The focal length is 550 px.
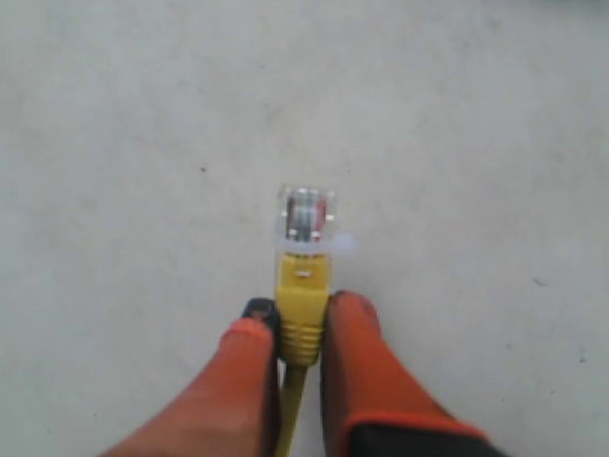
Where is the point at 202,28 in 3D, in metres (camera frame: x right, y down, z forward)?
(-0.027, -0.053, 0.143)

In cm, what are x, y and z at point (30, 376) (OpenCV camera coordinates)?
(-8.2, 4.4, 16.9)

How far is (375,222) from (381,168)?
0.053 feet

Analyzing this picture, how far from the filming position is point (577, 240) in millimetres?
164

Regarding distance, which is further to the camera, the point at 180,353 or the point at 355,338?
the point at 180,353

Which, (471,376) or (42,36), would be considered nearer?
(42,36)

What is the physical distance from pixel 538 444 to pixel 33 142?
0.178 m

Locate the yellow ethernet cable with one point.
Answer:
(301, 301)

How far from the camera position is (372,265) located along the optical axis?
0.536 feet

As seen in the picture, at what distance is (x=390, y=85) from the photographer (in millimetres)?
149

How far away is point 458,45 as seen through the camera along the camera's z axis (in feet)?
0.481

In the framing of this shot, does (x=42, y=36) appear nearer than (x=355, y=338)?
No

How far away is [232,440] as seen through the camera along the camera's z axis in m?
0.069

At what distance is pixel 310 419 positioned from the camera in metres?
0.177

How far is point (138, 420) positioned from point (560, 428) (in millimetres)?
133

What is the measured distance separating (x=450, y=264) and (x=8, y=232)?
5.02 inches

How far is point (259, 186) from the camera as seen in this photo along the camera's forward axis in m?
0.155

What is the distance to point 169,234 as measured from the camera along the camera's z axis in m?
0.158
